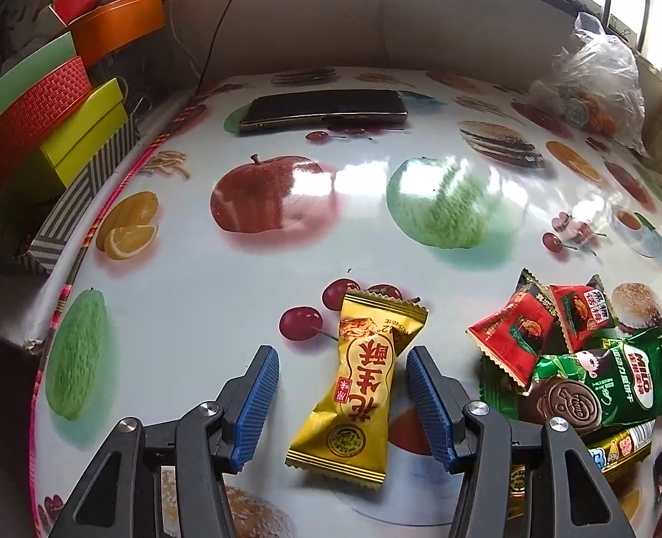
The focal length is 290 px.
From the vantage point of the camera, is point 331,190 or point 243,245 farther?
point 331,190

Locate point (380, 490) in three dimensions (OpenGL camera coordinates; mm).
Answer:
(19, -89, -90)

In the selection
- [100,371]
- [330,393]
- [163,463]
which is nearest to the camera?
[163,463]

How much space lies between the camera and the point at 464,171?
0.645 feet

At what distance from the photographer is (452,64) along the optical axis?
356mm

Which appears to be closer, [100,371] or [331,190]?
[100,371]

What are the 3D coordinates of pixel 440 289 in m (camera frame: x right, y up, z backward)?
(0.056, -0.010, -0.141)

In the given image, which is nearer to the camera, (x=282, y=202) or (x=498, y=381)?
(x=498, y=381)

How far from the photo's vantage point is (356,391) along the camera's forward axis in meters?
0.097

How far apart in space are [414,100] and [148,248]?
299 millimetres

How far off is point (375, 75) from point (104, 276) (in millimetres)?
392

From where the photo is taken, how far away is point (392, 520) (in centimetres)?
8.1

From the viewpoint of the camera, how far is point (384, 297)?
122 millimetres

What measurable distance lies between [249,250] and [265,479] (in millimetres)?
121

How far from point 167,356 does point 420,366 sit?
12.1cm

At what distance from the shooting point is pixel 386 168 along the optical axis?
199mm

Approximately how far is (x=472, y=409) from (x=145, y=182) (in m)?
0.286

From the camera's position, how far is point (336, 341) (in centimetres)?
12.9

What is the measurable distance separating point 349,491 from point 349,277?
0.103m

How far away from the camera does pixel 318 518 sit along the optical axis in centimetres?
8.4

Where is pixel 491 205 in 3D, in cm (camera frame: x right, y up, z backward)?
(11.1, 4.5, -17.5)

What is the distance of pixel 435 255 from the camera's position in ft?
0.502

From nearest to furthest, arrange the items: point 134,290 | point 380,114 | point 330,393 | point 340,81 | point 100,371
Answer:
point 330,393
point 100,371
point 134,290
point 380,114
point 340,81
